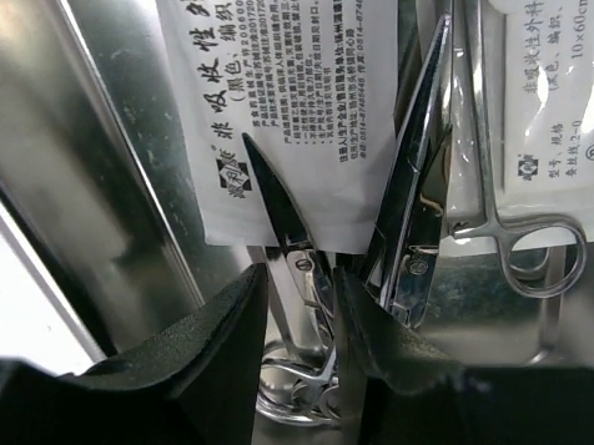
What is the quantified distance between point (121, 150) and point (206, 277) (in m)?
0.050

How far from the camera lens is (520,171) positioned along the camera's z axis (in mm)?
123

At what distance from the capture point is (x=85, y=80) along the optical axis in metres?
0.124

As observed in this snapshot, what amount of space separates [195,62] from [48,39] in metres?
0.035

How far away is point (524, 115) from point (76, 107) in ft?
0.358

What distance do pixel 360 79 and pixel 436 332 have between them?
0.095m

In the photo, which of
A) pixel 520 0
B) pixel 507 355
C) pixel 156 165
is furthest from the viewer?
pixel 507 355

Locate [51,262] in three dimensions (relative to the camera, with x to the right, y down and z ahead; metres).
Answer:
(-0.055, 0.009, 0.112)

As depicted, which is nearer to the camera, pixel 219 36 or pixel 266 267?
pixel 219 36

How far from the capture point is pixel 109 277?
13.2cm

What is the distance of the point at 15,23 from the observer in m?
0.107

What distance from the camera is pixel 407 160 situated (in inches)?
4.71

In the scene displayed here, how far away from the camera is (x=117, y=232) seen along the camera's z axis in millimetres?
136

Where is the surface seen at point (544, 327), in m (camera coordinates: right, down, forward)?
(0.082, 0.035, 0.158)

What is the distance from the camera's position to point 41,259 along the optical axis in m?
0.109

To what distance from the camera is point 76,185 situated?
12.2 centimetres

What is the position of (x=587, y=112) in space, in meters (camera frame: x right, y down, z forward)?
(0.068, -0.026, 0.112)

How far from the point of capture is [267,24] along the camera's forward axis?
0.347ft

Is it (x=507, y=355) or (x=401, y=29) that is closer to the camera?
(x=401, y=29)

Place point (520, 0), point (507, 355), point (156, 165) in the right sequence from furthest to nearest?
point (507, 355), point (156, 165), point (520, 0)

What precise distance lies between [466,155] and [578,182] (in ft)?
0.101

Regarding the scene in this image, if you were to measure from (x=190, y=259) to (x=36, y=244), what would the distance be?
0.055m

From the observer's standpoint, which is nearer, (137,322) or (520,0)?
(520,0)
